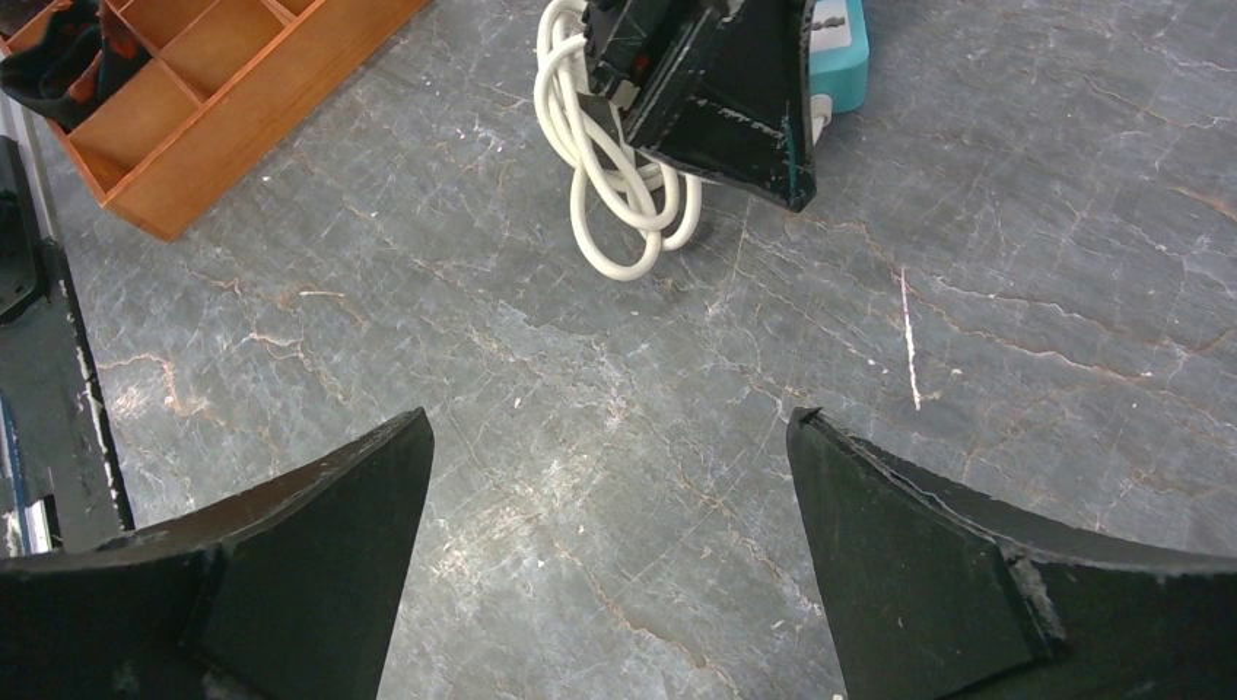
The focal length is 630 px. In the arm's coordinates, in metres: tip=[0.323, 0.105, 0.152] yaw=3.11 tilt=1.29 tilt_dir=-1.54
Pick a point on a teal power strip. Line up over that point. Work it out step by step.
Teal power strip: pixel (839, 28)
Where the gripper would land: (689, 510)
Gap right in the picture: about 0.092 m
Gap up in the picture: about 0.227 m
Picture right, in the arm's axes = (cos(yaw), sin(yaw)) = (cos(3.11), sin(3.11)) = (-1.000, 0.032)
Picture up, in the arm's axes = (-sin(yaw), cos(yaw)) = (-0.032, -1.000)
Move = gap right * picture right + gap up * picture up = 0.092 * (-1.000, 0.032) + 0.227 * (-0.032, -1.000) = (-0.099, -0.224) m
New position = tip + move = (0.323, 0.105) + (-0.099, -0.224) = (0.224, -0.119) m
Distance to move = sqrt((-0.099)^2 + (-0.224)^2) = 0.245 m
Lined up to begin with (within 0.02 m)? 0.245 >= 0.02, so no
